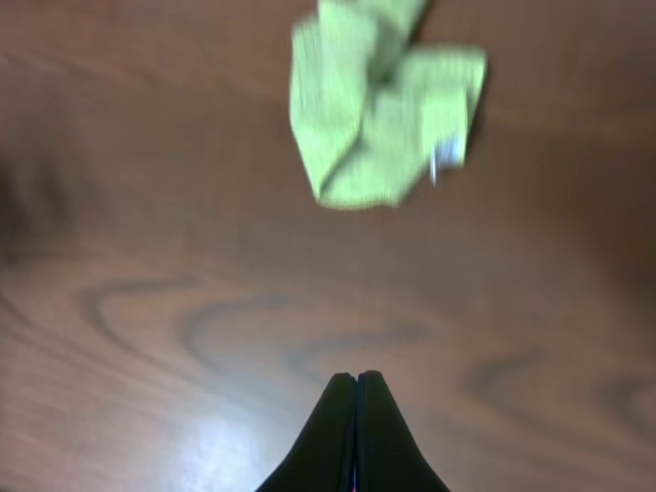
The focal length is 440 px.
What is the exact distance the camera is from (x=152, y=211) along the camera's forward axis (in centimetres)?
40.8

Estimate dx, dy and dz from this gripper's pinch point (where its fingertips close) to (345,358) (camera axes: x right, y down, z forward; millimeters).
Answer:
(8, 53, 248)

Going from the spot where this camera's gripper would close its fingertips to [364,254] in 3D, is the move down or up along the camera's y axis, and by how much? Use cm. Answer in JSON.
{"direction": "up", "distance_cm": 2.7}

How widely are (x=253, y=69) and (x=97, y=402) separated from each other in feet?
1.063

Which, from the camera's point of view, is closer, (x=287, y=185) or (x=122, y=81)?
(x=287, y=185)

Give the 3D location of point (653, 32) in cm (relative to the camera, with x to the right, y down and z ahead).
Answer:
(27.6, -18.1, 35.4)

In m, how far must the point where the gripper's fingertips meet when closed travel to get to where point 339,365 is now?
0.254

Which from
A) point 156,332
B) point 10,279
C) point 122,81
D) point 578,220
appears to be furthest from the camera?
point 122,81

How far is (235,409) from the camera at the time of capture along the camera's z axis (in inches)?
13.81

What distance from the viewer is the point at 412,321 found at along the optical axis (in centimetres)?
33.9

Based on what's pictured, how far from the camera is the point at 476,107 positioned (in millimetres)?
370

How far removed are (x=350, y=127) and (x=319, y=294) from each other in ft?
0.437

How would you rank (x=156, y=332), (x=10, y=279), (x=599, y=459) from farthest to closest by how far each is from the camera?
1. (x=10, y=279)
2. (x=156, y=332)
3. (x=599, y=459)

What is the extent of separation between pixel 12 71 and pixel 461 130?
46.8 cm

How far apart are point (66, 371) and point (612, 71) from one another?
1.724 ft

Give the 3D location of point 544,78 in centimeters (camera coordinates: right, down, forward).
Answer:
(18.5, -14.2, 36.4)

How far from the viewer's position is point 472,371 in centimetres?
32.2

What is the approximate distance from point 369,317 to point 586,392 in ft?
0.539

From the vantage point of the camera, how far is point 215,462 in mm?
344

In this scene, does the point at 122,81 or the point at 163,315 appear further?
the point at 122,81

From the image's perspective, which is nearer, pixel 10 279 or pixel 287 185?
pixel 287 185

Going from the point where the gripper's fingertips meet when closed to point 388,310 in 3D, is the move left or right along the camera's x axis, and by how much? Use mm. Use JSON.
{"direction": "right", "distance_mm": 43}

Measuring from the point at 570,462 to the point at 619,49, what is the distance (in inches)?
13.03

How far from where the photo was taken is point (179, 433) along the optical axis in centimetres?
35.5

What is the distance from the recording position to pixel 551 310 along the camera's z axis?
320 mm

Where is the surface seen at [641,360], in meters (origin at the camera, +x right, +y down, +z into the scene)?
(0.223, 0.081, 0.300)

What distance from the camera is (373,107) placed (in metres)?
0.341
